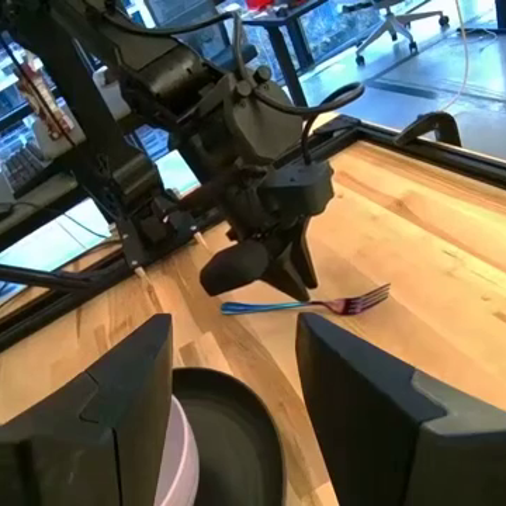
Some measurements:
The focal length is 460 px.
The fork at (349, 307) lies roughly 15 inches from the fingertips.
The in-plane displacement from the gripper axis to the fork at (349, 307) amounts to 6 inches right and 6 inches down.
